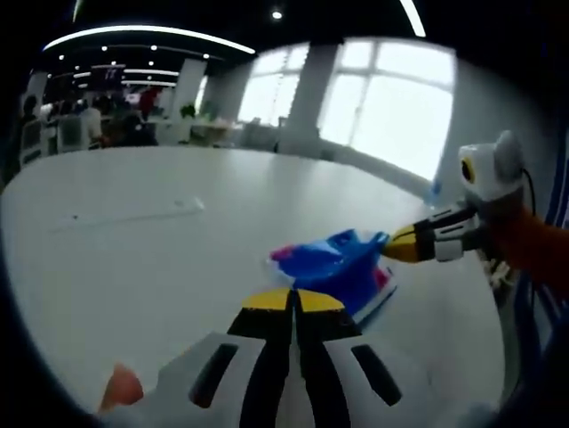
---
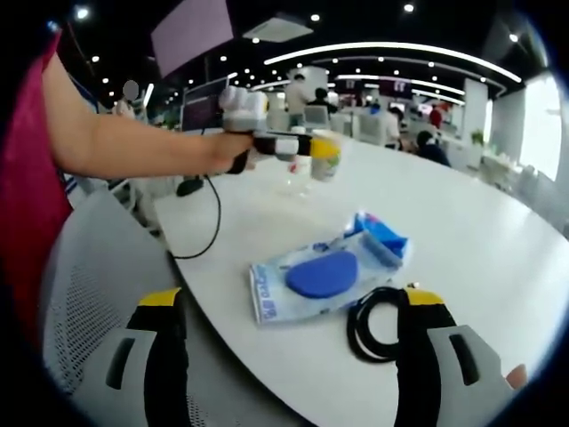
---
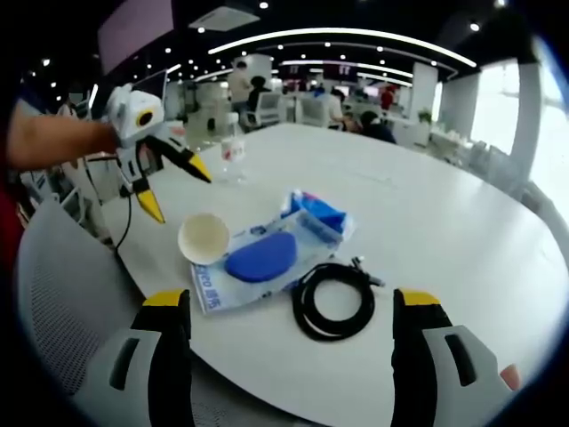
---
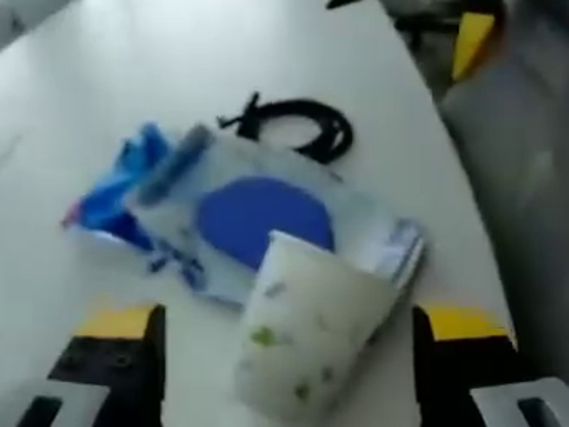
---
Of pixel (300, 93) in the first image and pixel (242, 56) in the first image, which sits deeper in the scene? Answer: Pixel (242, 56) in the first image.
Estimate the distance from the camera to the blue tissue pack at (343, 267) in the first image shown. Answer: Approximately 0.5 ft.
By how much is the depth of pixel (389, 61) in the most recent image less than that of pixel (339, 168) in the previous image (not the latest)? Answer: 0.5 ft.
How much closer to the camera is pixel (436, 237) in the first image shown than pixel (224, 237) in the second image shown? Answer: 0.7 ft.
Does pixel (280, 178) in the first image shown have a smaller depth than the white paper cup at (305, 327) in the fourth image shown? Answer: No.
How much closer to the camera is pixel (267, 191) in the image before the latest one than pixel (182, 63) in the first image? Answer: 9.6 ft.
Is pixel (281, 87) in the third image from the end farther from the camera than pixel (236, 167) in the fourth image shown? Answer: Yes.
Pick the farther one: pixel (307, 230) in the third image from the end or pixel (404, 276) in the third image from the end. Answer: Pixel (307, 230) in the third image from the end.
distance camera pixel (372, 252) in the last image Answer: Approximately 0.8 ft.
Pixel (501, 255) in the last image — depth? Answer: Approximately 0.8 ft.
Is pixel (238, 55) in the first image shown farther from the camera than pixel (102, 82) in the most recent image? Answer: Yes.
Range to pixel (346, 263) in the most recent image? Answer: Approximately 0.5 ft.
